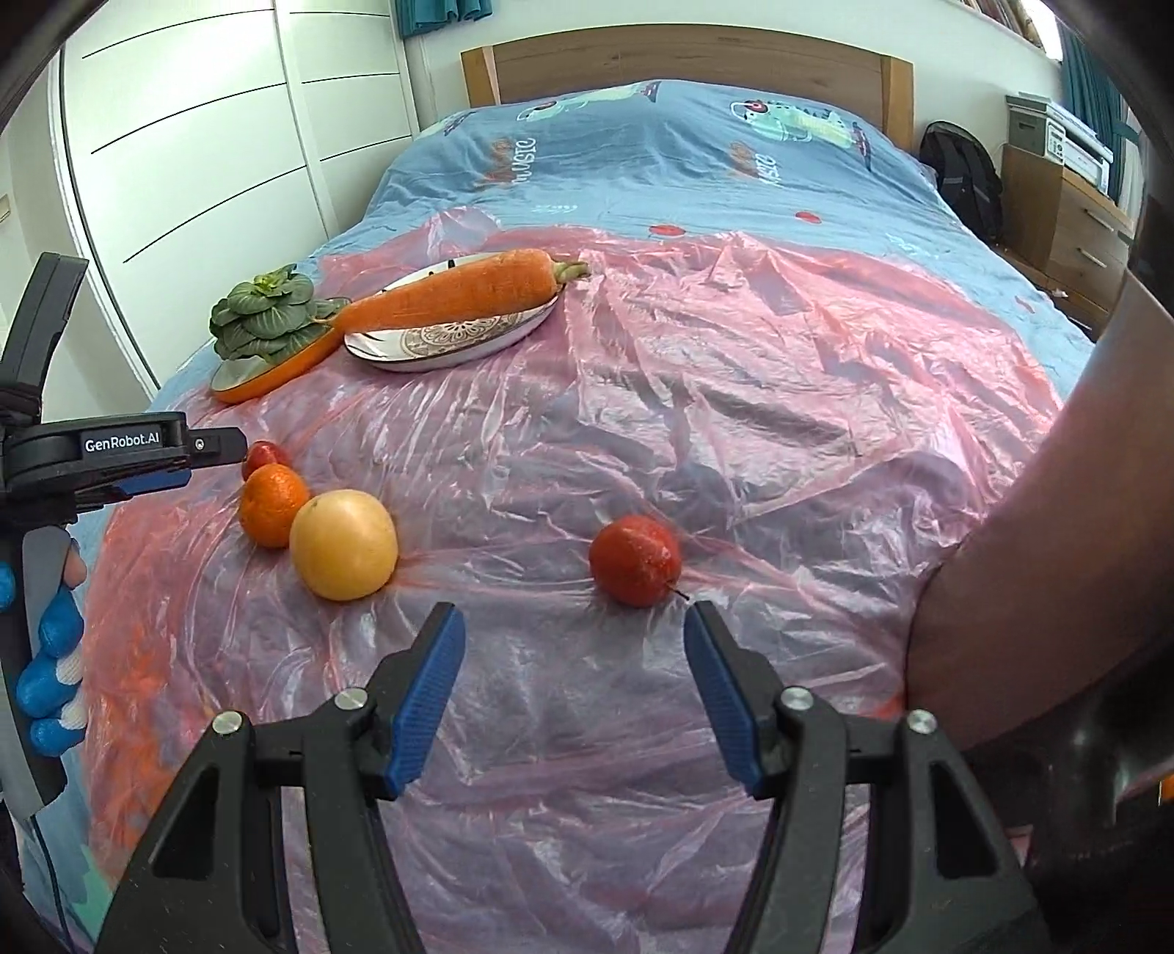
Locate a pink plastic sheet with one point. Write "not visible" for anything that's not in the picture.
<734, 410>
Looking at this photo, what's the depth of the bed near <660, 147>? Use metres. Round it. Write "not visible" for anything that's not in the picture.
0.71 m
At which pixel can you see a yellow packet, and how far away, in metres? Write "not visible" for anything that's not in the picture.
not visible
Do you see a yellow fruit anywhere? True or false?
true
